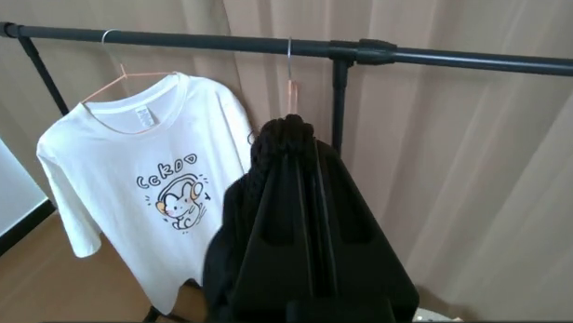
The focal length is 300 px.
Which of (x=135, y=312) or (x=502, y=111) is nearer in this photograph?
(x=502, y=111)

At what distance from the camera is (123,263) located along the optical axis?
155.2cm

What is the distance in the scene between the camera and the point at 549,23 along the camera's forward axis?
20.82 inches

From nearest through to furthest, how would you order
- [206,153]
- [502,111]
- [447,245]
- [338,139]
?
[338,139], [502,111], [206,153], [447,245]

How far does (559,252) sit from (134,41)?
1175 mm

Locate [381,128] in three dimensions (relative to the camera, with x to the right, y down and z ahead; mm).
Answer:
(245, -83, 783)

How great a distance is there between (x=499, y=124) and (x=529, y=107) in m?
0.064

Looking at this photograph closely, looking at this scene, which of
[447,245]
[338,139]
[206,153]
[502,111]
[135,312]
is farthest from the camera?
[135,312]

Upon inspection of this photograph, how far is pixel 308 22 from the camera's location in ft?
2.238

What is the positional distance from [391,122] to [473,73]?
214mm

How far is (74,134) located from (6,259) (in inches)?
61.78

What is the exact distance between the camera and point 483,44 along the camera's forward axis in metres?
0.577

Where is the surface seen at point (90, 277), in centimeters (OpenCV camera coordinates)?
(-99.3, 59.0, 150.3)

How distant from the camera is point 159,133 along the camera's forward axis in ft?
2.304

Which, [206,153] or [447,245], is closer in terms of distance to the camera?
[206,153]

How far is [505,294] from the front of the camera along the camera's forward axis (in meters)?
1.044

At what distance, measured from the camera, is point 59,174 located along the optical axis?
640mm

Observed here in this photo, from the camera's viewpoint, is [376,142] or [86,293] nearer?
[376,142]

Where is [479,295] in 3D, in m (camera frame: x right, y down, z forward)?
(0.702, 0.488, 1.097)

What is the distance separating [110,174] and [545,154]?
989mm

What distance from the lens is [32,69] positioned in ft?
3.511

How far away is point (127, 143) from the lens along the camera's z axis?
0.678 m

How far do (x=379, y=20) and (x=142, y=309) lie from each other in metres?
1.498
